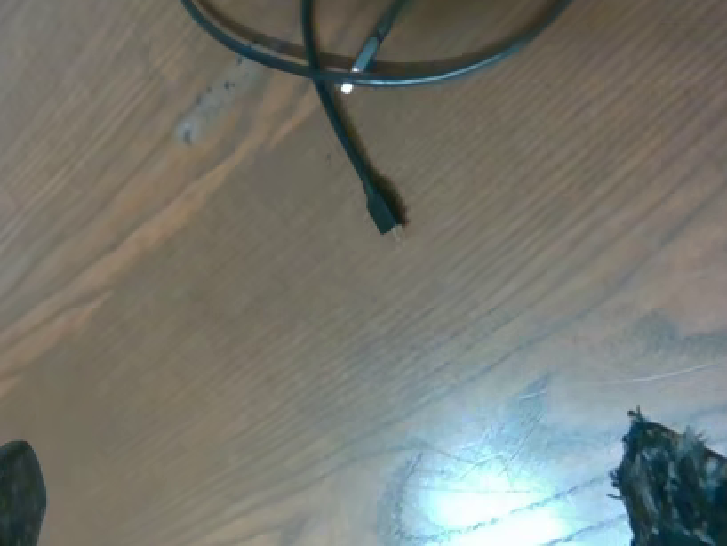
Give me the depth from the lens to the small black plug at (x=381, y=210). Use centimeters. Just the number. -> 30.5
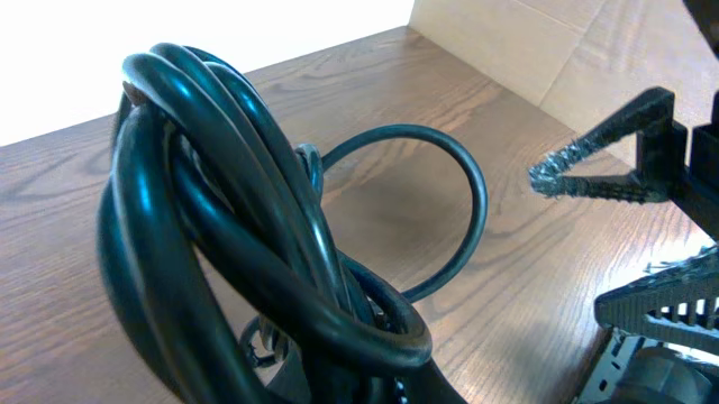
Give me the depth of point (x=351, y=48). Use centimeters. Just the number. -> 84.2
